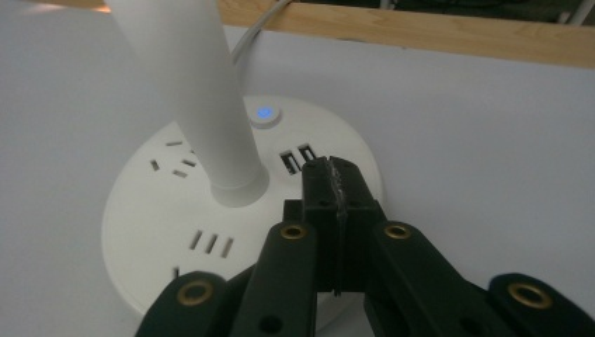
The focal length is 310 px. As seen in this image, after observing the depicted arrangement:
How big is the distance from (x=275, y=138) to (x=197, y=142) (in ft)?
0.166

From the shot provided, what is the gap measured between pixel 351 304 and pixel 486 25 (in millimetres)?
290

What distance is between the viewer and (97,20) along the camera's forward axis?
30.6cm

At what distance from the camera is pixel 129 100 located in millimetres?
219

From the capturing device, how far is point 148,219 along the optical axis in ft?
0.393

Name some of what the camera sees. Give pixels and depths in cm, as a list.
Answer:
- blue-lit button [264, 114]: 14.9 cm

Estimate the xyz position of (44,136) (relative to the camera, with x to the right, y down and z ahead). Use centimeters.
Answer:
(-16.9, -2.1, 20.3)

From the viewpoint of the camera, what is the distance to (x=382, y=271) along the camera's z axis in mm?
65

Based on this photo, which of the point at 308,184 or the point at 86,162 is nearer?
the point at 308,184

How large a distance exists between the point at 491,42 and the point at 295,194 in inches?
9.92

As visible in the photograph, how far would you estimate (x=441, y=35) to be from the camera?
273mm

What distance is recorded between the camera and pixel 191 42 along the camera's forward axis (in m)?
0.069

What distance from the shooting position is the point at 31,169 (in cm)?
18.5

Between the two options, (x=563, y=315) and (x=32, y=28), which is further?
(x=32, y=28)

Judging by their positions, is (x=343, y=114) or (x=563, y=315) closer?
(x=563, y=315)

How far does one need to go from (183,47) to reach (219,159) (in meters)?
0.040

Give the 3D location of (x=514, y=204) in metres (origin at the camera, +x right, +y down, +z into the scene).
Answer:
(0.103, 0.017, 0.144)

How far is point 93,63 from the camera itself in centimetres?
25.5
